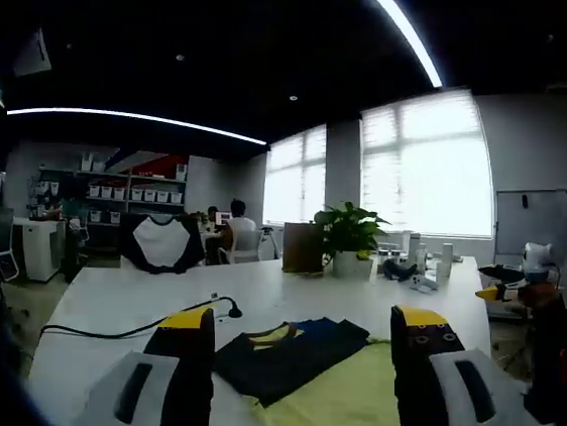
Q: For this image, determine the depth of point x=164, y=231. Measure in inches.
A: About 39.2 in.
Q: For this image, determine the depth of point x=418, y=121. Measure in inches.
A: About 82.0 in.
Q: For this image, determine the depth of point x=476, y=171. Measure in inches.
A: About 59.8 in.
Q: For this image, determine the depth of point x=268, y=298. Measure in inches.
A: About 26.2 in.
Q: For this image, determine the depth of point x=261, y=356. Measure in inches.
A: About 12.8 in.
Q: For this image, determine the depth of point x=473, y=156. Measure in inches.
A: About 60.6 in.
